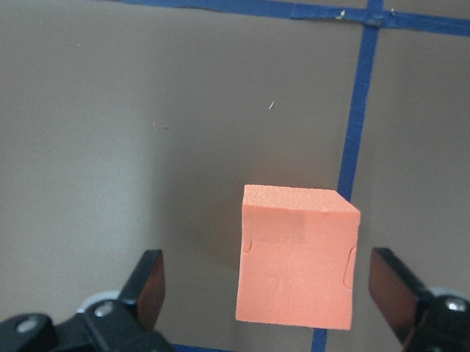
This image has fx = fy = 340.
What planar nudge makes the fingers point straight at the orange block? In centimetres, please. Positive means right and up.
(1.7, 0.5)
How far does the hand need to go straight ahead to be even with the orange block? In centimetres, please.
1.2
